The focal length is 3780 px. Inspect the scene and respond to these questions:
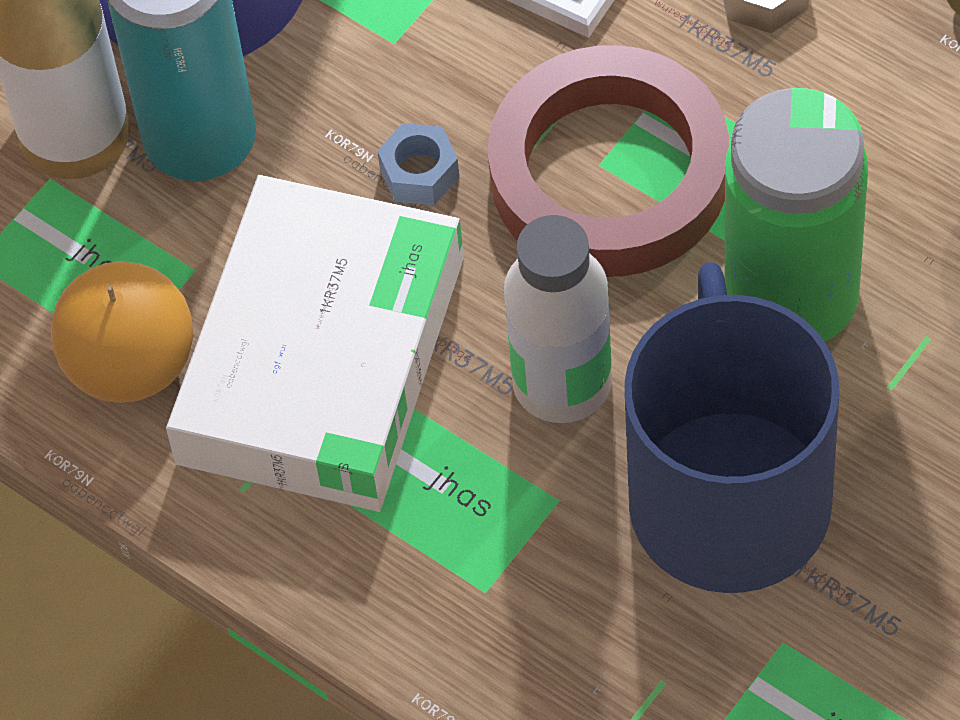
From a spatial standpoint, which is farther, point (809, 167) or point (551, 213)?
point (551, 213)

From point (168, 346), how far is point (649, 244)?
219mm

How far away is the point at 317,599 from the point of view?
1633mm

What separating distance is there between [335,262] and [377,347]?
0.156 feet

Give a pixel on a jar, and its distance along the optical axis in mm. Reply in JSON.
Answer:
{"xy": [797, 206], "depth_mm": 1572}

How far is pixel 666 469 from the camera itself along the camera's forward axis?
5.066 ft

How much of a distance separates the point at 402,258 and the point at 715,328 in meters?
0.158

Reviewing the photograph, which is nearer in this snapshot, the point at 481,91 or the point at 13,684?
the point at 481,91

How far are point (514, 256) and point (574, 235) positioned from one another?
133mm

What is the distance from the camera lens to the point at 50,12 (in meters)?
1.640

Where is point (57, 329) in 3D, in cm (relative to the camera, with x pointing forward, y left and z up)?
(165.3, 18.5, 1.3)

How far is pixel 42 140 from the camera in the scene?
1.717m

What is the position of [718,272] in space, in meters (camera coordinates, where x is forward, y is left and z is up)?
(1.600, -0.101, 0.037)

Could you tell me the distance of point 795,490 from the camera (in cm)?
155.6

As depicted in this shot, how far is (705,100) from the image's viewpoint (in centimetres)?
171.7

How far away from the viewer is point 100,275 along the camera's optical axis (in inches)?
65.10

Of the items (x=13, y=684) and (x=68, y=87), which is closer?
(x=68, y=87)

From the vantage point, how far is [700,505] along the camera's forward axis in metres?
1.556
